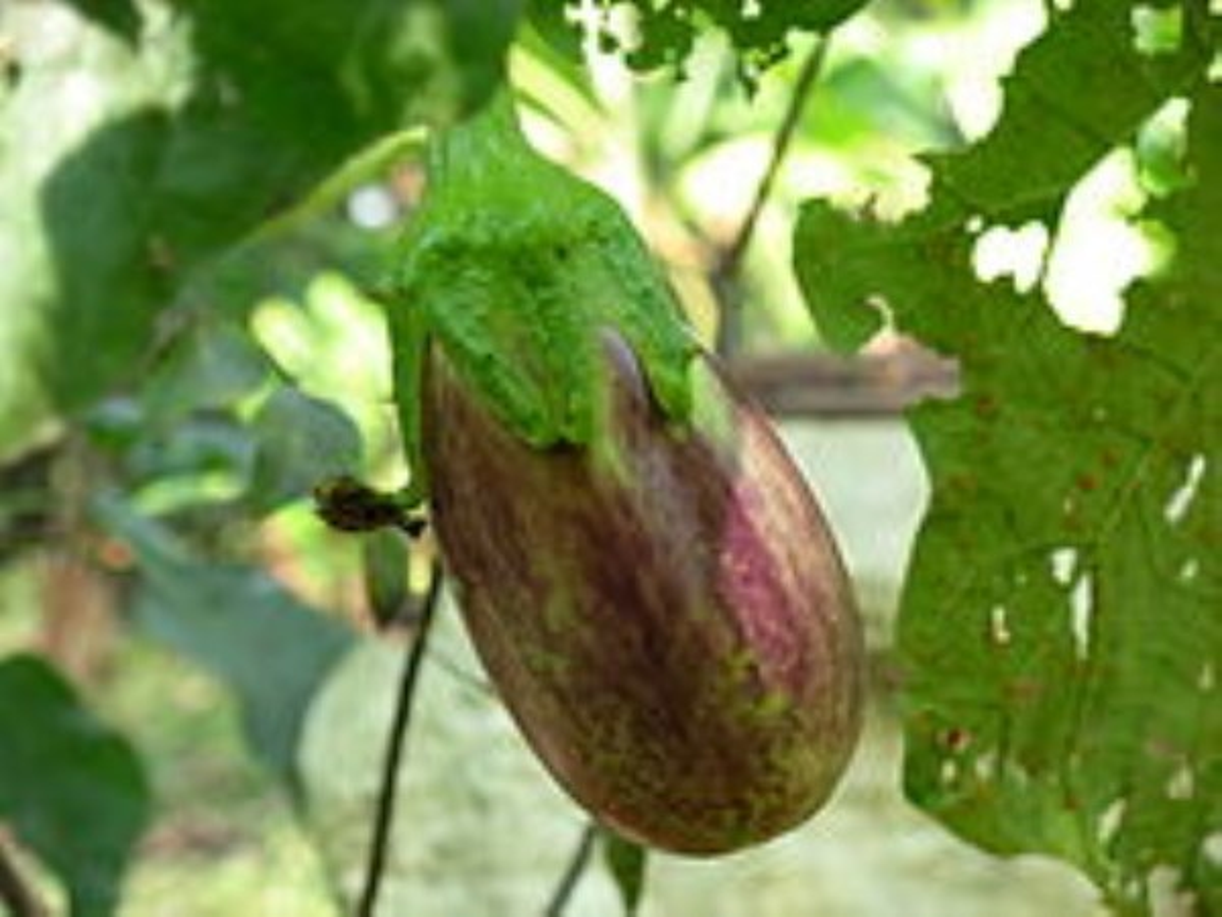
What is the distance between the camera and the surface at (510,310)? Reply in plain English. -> Approximately 761 millimeters.
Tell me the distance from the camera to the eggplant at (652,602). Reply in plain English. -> Depth: 762 millimeters.
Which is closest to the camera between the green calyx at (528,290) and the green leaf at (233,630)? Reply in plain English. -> The green calyx is the nearer one.
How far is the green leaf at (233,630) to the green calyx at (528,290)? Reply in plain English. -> Looks like 593 millimeters.
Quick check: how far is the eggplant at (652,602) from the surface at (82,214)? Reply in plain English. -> Around 125 millimeters, point to point.
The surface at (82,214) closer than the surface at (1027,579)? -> yes
